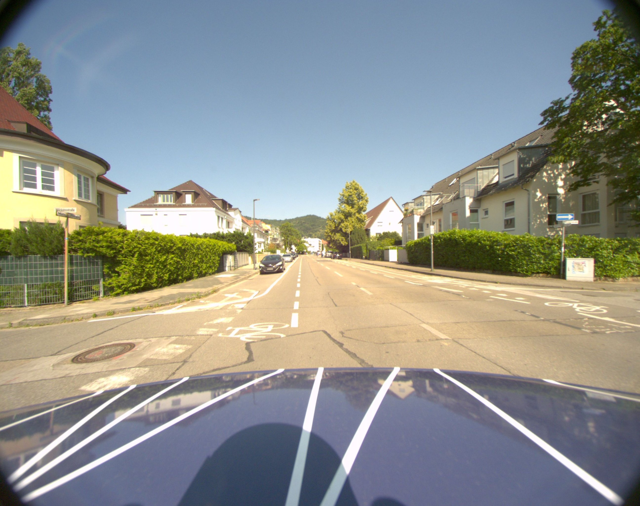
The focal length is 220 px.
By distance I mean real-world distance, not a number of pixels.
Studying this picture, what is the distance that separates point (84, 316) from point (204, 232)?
28849mm

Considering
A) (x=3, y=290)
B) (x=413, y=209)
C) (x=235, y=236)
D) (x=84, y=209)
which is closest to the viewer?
(x=3, y=290)

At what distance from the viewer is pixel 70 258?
7.41 meters

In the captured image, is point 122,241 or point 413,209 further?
point 413,209

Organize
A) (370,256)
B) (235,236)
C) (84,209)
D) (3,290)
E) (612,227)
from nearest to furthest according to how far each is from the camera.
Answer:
(3,290), (84,209), (612,227), (235,236), (370,256)

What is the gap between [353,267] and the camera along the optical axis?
75.9 ft

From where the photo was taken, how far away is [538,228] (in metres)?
15.9

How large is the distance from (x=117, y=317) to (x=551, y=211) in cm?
2475

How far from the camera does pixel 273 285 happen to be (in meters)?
11.1

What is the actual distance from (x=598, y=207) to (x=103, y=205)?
1397 inches

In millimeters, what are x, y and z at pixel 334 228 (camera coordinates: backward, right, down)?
(-56672, 3410, -6702)

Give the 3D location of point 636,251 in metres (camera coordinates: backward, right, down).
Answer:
(-9.78, 13.72, -0.16)

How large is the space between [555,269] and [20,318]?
19969 millimetres

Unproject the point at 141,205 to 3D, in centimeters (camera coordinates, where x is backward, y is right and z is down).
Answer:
(-3220, -2579, -720)

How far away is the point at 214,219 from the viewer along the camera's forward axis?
32545 millimetres

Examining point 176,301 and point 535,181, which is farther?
point 535,181

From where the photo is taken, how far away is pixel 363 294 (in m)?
8.65

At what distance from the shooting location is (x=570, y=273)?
10.2 meters

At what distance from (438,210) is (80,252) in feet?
94.7

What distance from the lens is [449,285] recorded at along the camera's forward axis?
10.9m

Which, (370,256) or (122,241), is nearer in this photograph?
(122,241)

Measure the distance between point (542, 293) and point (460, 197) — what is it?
682 inches

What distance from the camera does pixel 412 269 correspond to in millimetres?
19388
